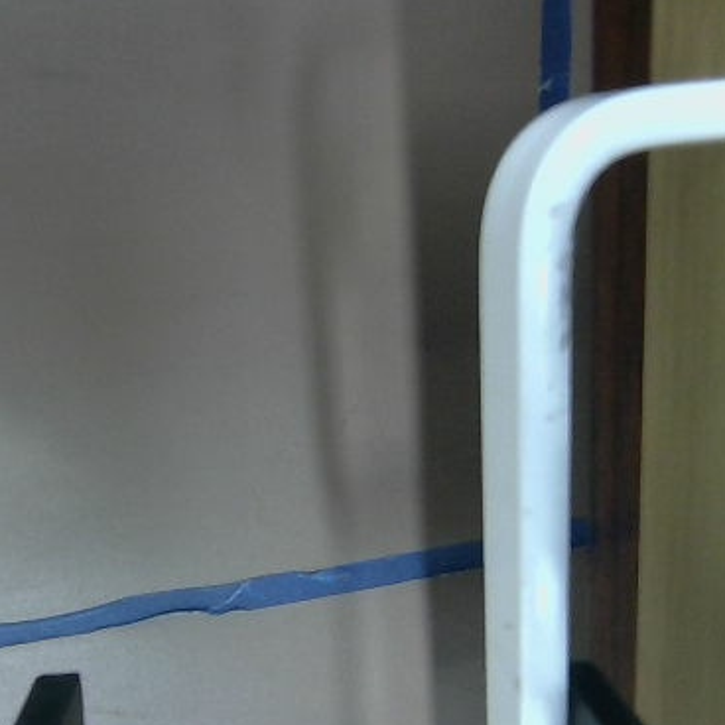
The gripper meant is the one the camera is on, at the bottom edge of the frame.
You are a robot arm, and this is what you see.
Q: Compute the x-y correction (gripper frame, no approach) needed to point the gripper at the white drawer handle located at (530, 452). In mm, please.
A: 33 to the right, 47 up
